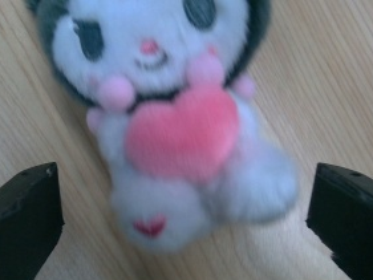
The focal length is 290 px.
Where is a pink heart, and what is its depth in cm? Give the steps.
Pixel: (183, 133)
Opposite edges: (171, 102), (201, 180)
Span in pixels = sqrt((201 - 171)^2 + (180 - 102)^2) = 84 px
Actual span: about 2.3 cm
Distance = focal length * actual span / span in pixels = 290 * 2.3 / 84 = 7.9 cm
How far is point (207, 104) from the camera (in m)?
0.077
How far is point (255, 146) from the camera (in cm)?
7.9
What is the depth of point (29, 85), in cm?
12.2
